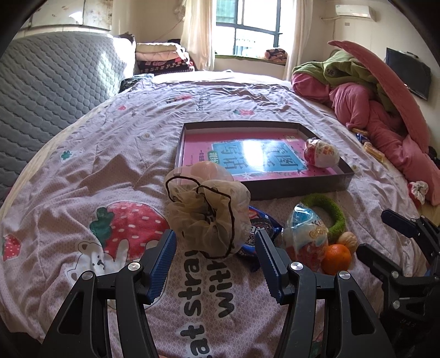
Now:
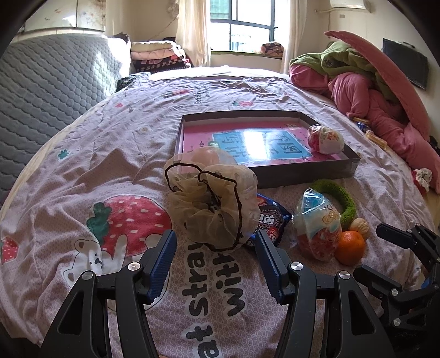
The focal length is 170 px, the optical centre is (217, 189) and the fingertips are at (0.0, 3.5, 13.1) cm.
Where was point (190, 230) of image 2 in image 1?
[188, 239]
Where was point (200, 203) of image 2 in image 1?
[197, 214]
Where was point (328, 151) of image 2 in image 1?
[323, 165]
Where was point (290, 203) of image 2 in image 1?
[281, 216]
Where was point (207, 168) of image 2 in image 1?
[205, 183]
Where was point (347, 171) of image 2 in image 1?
[340, 185]
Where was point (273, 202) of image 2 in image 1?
[265, 215]
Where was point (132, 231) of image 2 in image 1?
[133, 236]
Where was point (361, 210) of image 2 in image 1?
[351, 224]
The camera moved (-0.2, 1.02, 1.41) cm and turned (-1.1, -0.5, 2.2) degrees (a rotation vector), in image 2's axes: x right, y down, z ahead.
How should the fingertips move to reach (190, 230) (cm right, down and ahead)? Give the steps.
Same point in image 1: (188, 239)
Lens distortion: small
With the camera's turn undone = (188, 239) rotated by (1.1, 0.5, -2.2) degrees = (192, 236)
Parallax in y = 236 - 230 = 6 px, too small to triangulate
Depth ~ 15.0 cm
Right of the camera ~ -2.4 cm
Down from the camera ~ 3.8 cm
Offset = (right, down, depth) - fingertips = (-2.4, 3.8, 15.0) - (0.0, 3.5, 13.1) = (-2.4, 0.3, 1.9) cm
Between the fingers? no
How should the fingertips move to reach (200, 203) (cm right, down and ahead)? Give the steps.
Same point in image 1: (197, 214)
Lens distortion: small
With the camera's turn undone = (197, 214) rotated by (1.1, 0.5, -2.2) degrees = (199, 211)
Parallax in y = 211 - 203 = 8 px, too small to triangulate
Depth ~ 15.5 cm
Right of the camera = (x - centre x) * depth / focal length = (200 - 217) * 15.5 / 170 = -1.6 cm
Down from the camera = (y - centre y) * depth / focal length = (203 - 189) * 15.5 / 170 = 1.3 cm
Offset = (right, down, depth) - fingertips = (-1.6, 1.3, 15.5) - (0.0, 3.5, 13.1) = (-1.6, -2.2, 2.4) cm
Between the fingers? no
